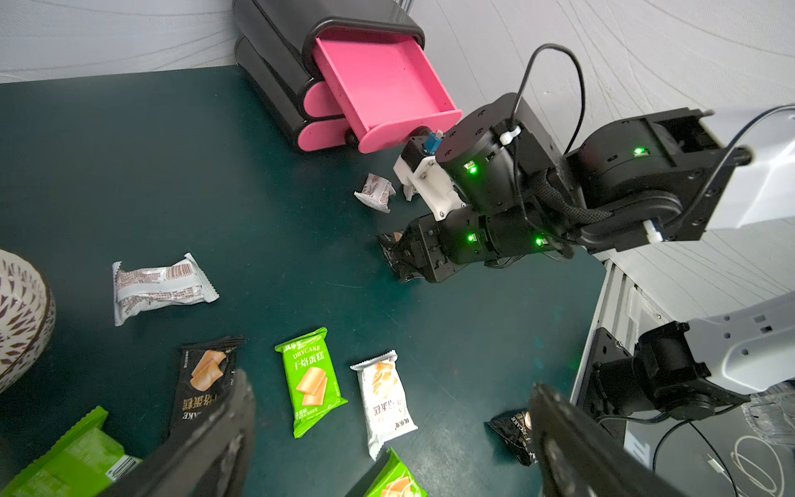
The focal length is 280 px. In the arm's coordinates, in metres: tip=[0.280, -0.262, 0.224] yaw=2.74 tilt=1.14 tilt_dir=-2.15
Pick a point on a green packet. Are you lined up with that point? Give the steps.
Green packet: pixel (316, 396)
Going straight down, the gripper lands at: (305, 437)
Gap right in the image ≈ 0.001 m
Gap up in the image ≈ 0.030 m
Image right, in the arm's axes = (cos(yaw), sin(yaw)) = (cos(2.74), sin(2.74)) = (-0.920, 0.391)
Image up, in the arm's axes = (-sin(yaw), cos(yaw)) = (-0.391, -0.920)
Move = gap right · image right + gap up · image up = 0.001 · (-0.920, 0.391) + 0.030 · (-0.391, -0.920) = (-0.013, -0.027) m
New position = tip + move = (0.280, -0.262) + (-0.013, -0.027) = (0.267, -0.289) m
Length of the move = √((-0.013)² + (-0.027)²) = 0.030 m
Lined up (within 0.02 m)? 0.030 ≥ 0.02, so no
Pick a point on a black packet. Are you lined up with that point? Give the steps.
Black packet: pixel (511, 425)
Going straight down, the gripper lands at: (305, 437)
Gap right in the image ≈ 0.227 m
Gap up in the image ≈ 0.015 m
Image right, in the arm's axes = (cos(yaw), sin(yaw)) = (cos(2.74), sin(2.74)) = (-0.920, 0.391)
Image up, in the arm's axes = (-sin(yaw), cos(yaw)) = (-0.391, -0.920)
Move = gap right · image right + gap up · image up = 0.227 · (-0.920, 0.391) + 0.015 · (-0.391, -0.920) = (-0.215, 0.075) m
New position = tip + move = (0.280, -0.262) + (-0.215, 0.075) = (0.065, -0.187) m
Length of the move = √((-0.215)² + 0.075²) = 0.228 m
Lined up (within 0.02 m)? 0.228 ≥ 0.02, so no
